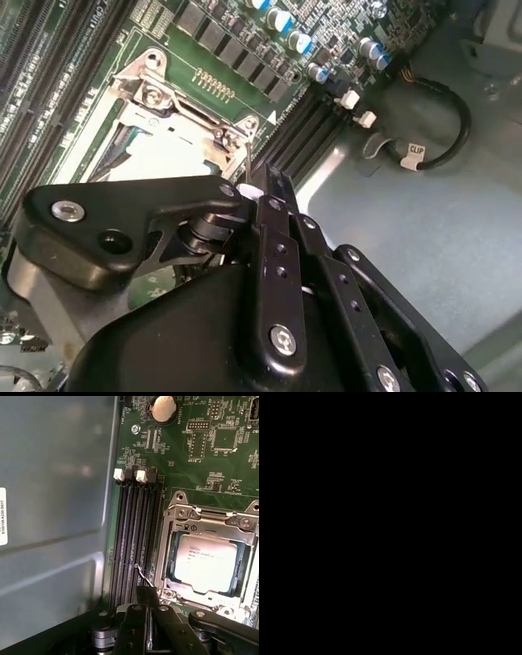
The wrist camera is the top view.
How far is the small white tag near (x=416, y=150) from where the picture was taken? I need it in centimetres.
About 16.7 cm.
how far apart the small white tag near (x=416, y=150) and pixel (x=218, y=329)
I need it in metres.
About 0.145 m apart.
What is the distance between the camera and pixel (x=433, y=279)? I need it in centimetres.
14.9 cm, roughly.
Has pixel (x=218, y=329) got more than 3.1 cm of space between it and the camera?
Yes
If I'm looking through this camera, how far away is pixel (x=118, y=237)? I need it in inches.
Maybe 2.8 in.
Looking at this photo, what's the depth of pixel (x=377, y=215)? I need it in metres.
It's about 0.178 m away.
